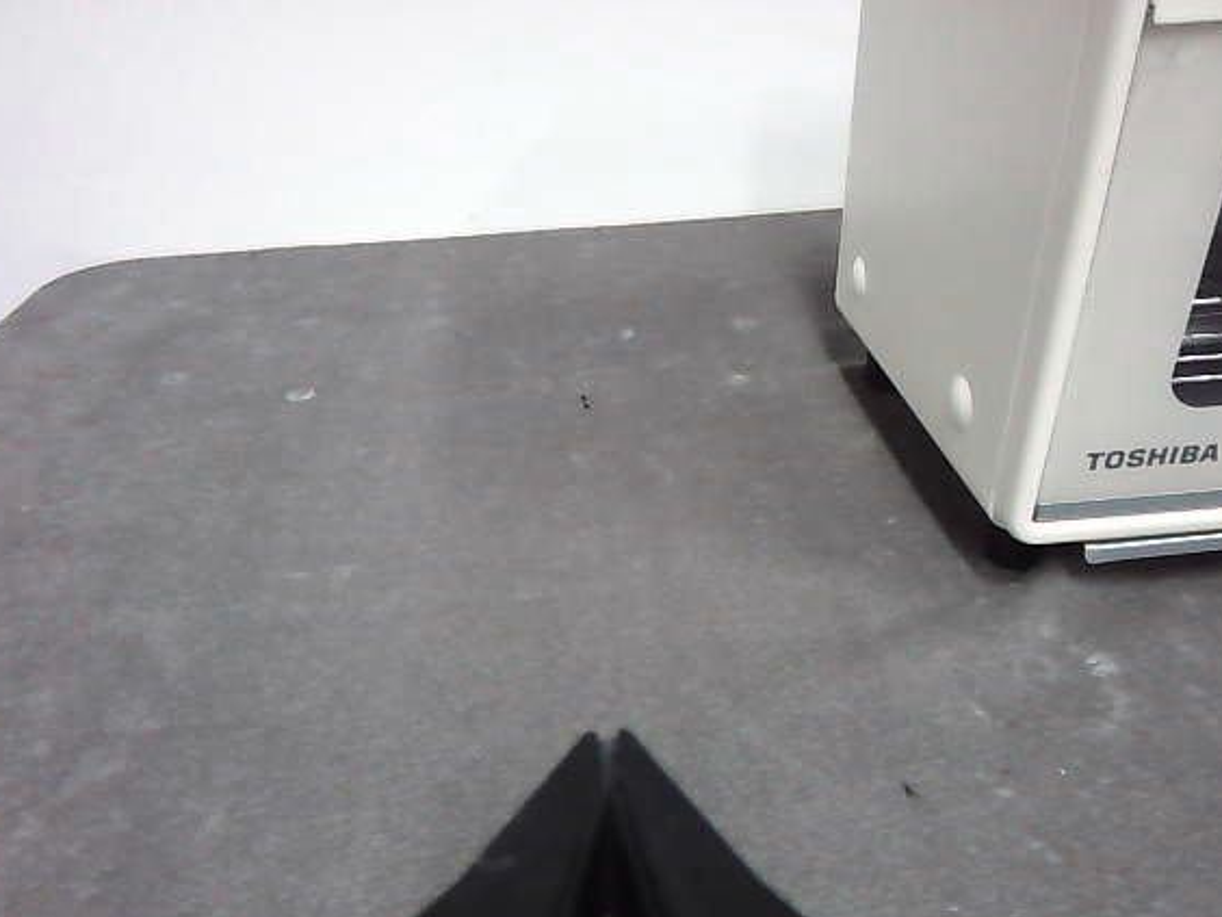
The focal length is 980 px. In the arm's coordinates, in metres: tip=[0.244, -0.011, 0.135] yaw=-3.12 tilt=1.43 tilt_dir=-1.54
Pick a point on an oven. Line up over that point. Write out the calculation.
Oven: pixel (1069, 261)
Going straight down, the gripper lands: below the image
Gap right in the image ≈ 0.125 m
Gap up in the image ≈ 0.172 m
Image right, in the arm's axes = (cos(yaw), sin(yaw)) = (cos(-3.12), sin(-3.12)) = (-1.000, -0.022)
Image up, in the arm's axes = (-sin(yaw), cos(yaw)) = (0.022, -1.000)
Move = gap right * image right + gap up * image up = 0.125 * (-1.000, -0.022) + 0.172 * (0.022, -1.000) = (-0.121, -0.175) m
Target = tip + move = (0.244, -0.011) + (-0.121, -0.175) = (0.123, -0.186) m
Distance to move = sqrt((-0.121)^2 + (-0.175)^2) = 0.213 m
Lined up already (within 0.02 m)? 0.213 >= 0.02, so no
